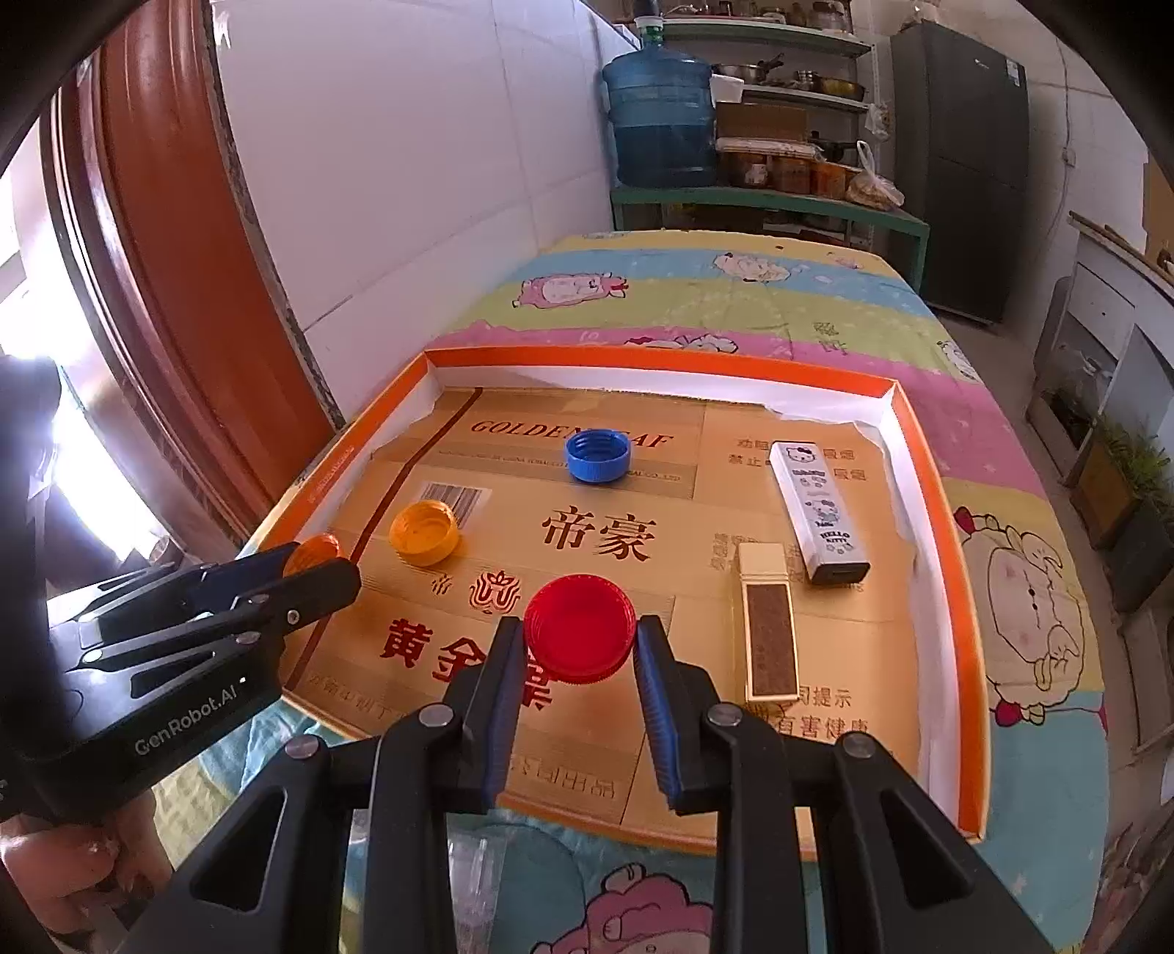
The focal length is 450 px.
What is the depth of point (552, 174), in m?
0.587
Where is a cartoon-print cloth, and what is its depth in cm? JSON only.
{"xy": [734, 286], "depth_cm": 38.4}
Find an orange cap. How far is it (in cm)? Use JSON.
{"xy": [314, 552], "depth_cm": 16.4}
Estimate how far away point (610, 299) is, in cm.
38.3
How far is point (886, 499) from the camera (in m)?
0.184
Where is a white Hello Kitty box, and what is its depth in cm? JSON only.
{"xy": [817, 510], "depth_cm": 17.1}
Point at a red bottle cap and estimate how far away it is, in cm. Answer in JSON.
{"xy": [579, 630], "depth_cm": 11.8}
